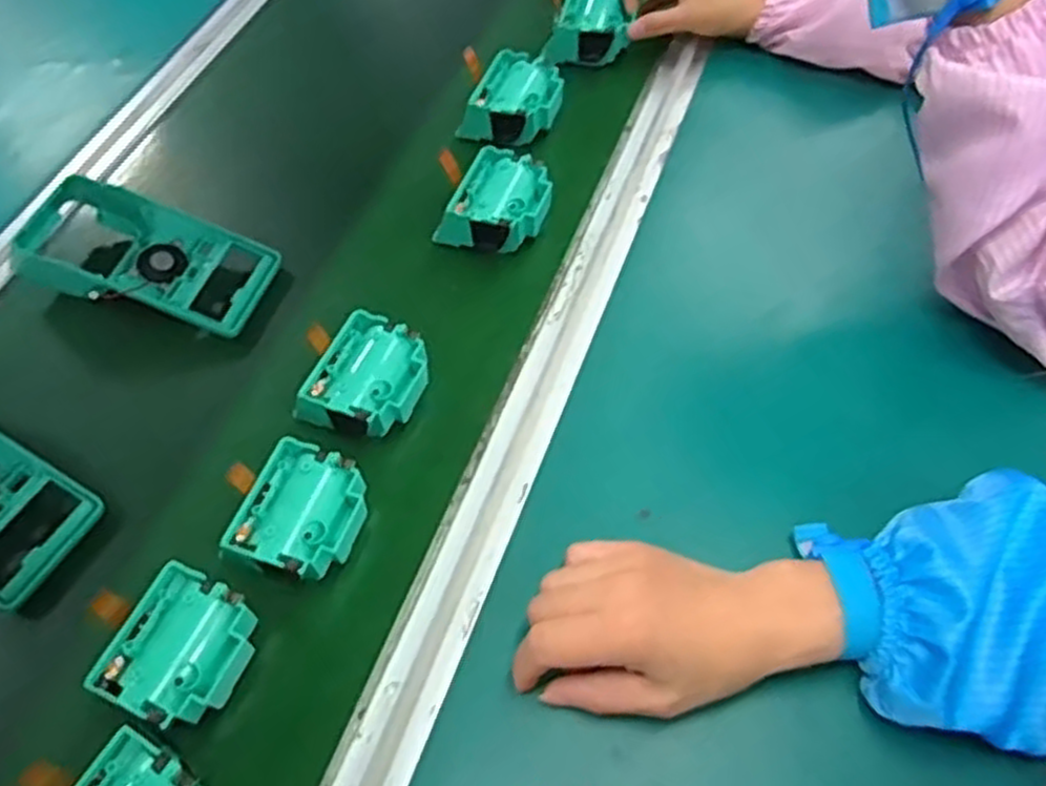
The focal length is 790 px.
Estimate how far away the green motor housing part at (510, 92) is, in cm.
68.0
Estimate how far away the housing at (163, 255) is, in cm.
59.0
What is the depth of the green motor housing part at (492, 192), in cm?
61.0
